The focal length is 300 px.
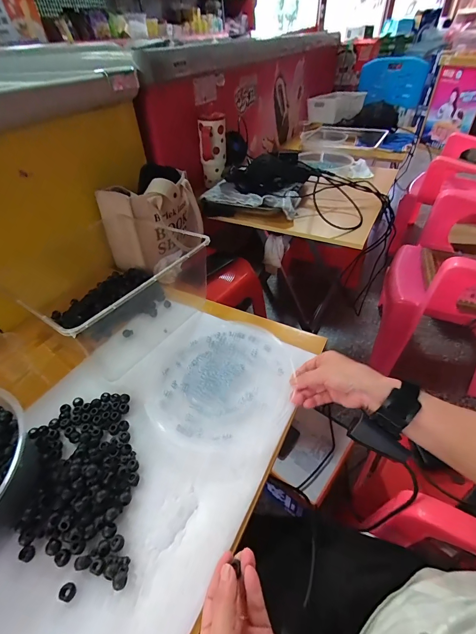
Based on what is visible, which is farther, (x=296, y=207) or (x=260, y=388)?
(x=296, y=207)

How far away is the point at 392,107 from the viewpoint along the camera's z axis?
1589 mm

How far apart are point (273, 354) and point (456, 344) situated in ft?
3.29

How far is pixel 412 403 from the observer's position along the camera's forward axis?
39.0 cm

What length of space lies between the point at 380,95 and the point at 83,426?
1.96m

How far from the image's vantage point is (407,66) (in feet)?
5.00

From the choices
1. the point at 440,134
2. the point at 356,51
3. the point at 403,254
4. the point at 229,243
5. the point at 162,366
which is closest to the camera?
the point at 162,366

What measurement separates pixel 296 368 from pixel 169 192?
542 mm

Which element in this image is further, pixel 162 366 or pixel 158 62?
pixel 158 62

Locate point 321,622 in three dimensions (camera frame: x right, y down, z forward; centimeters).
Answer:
(9.6, 35.2, 34.6)

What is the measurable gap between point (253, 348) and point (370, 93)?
1.68 meters

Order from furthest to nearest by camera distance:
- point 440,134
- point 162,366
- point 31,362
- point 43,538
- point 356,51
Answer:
1. point 440,134
2. point 356,51
3. point 31,362
4. point 162,366
5. point 43,538

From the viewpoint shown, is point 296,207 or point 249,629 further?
point 296,207

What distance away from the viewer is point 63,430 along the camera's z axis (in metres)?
0.48

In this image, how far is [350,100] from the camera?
1.53 meters

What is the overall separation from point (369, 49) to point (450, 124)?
0.97m

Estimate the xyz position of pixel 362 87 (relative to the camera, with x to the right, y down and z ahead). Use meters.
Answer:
(0.655, -1.209, 1.586)

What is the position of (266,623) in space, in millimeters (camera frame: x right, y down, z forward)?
(29, 309, 303)

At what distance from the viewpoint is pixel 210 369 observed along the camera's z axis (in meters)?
0.54

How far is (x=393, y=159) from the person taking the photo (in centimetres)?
131.9

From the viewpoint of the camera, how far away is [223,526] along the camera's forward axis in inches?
14.98

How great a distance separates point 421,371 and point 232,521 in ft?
3.78

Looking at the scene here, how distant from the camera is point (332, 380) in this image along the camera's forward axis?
44.1 centimetres
